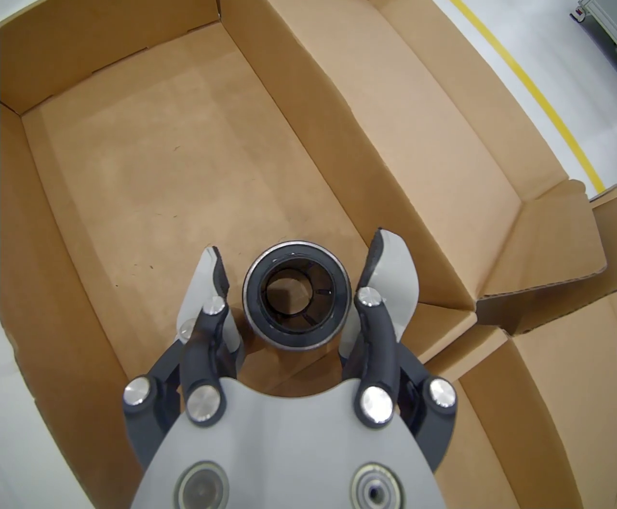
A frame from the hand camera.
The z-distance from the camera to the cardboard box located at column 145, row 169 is 18 cm.
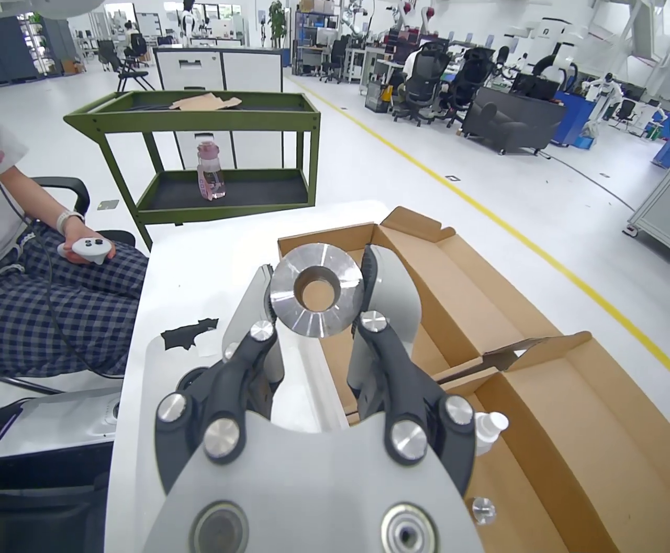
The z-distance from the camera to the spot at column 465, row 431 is 6 cm.
